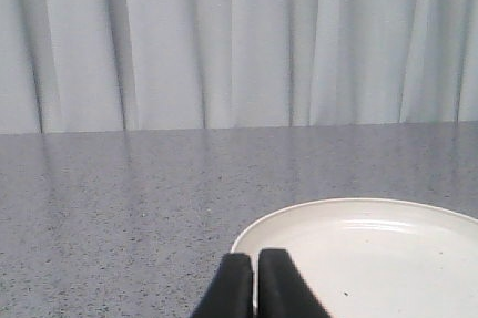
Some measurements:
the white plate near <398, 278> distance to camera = 37.3 centimeters
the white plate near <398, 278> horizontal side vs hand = Right
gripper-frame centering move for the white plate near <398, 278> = Right by 10.3 centimeters; down by 14.9 centimeters
